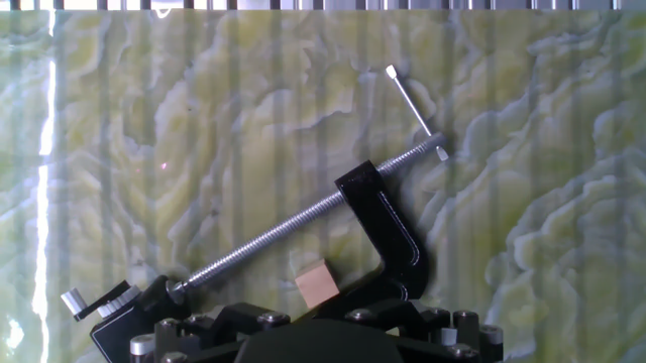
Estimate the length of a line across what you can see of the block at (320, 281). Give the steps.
Actual size: about 3.0 cm
Edges: (301, 292), (331, 276)
Size in the image = sqrt((331 - 301)^2 + (292 - 276)^2) = 34 px
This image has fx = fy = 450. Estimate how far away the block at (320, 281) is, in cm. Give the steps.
Distance = focal length * actual size / size in the image = 450 * 3.0 / 34 = 39.7 cm
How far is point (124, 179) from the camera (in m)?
0.40
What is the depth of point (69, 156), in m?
0.40
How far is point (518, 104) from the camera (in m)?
0.41
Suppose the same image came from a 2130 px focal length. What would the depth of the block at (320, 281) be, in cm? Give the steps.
Distance = focal length * actual size / size in the image = 2130 * 3.0 / 34 = 187.9 cm
